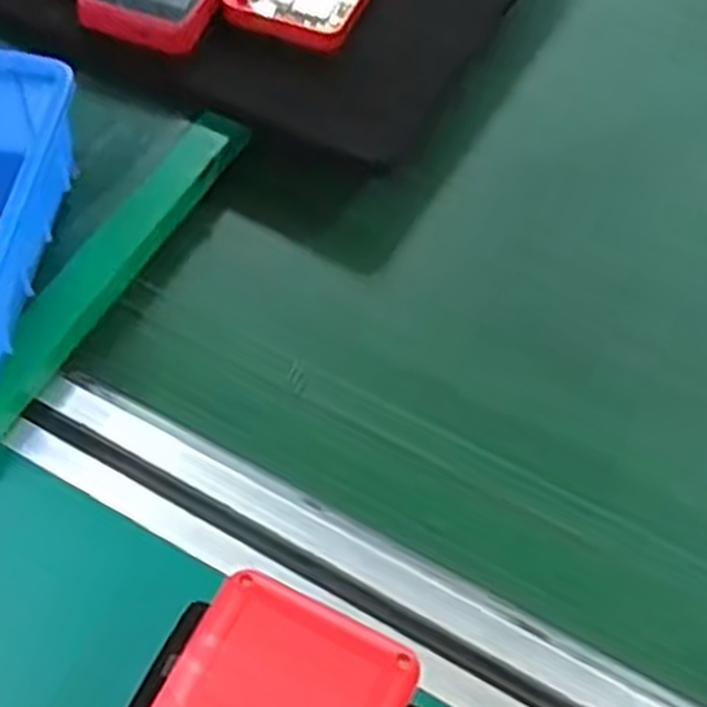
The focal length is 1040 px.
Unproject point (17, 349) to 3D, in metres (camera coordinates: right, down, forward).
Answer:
(-0.141, -0.002, 0.420)

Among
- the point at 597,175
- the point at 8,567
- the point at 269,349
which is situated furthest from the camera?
the point at 8,567

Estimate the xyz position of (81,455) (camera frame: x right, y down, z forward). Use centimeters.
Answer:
(-12.0, 4.5, 44.3)

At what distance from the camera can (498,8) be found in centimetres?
56.1

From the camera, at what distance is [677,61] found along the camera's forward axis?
23.67 inches

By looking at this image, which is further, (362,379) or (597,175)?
(597,175)

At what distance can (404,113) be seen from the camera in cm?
52.4

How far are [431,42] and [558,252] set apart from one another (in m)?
0.12

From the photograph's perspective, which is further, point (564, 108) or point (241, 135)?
point (564, 108)

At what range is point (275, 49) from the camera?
522mm

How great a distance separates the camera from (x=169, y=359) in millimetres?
455

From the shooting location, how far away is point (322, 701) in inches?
11.01

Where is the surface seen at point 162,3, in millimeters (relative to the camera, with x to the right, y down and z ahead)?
(-95, -171, 512)

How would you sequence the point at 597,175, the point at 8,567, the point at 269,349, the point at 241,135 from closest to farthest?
the point at 269,349 < the point at 241,135 < the point at 597,175 < the point at 8,567

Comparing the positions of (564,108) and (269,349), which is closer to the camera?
(269,349)

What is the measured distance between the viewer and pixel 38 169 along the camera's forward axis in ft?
1.35

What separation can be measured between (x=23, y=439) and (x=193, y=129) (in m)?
0.17

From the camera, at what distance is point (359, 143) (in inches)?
20.33

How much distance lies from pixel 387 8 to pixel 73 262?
222mm

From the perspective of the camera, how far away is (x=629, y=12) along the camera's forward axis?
0.60m

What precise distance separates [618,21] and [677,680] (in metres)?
0.35

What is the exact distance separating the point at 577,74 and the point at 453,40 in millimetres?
75

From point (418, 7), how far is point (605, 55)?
10.6 cm
